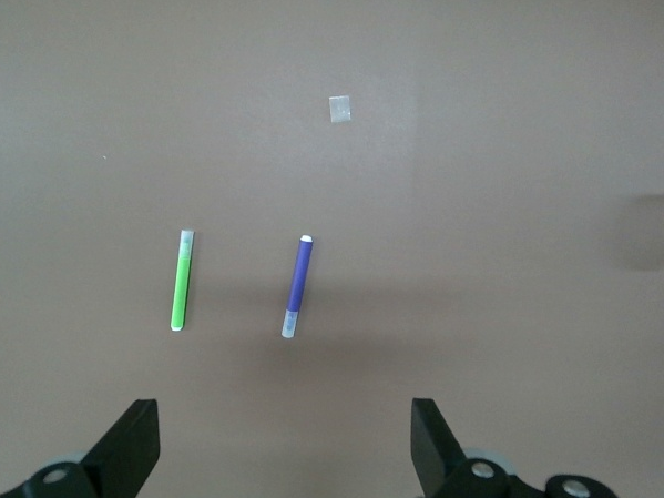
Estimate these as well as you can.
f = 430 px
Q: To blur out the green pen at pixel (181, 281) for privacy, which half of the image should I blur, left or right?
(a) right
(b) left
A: b
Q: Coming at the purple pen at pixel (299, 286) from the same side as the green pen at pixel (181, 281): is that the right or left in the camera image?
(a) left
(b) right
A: a
